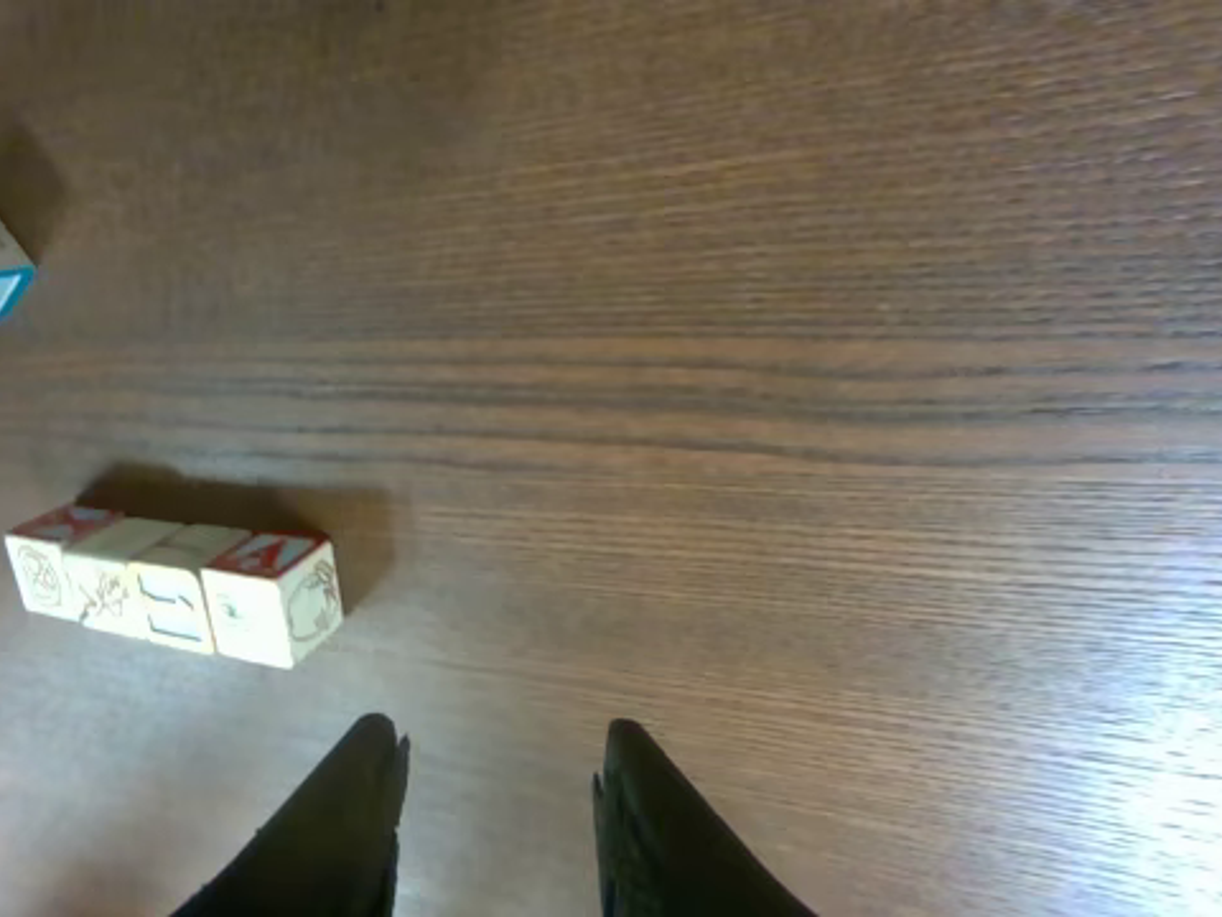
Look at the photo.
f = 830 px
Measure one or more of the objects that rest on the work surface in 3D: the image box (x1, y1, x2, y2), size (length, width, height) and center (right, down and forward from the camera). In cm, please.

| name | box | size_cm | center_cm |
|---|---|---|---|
| white toy block | [201, 532, 344, 670] | [3.2, 2.9, 3.0] | [-10.2, 4.1, 24.8] |

